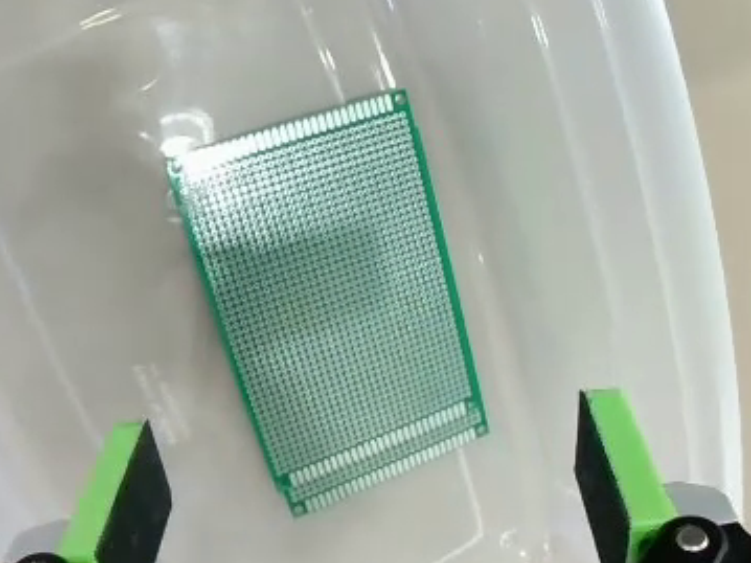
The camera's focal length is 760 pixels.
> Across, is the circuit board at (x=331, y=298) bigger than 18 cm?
No.
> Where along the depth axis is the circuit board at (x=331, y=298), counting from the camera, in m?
Roughly 0.252 m.
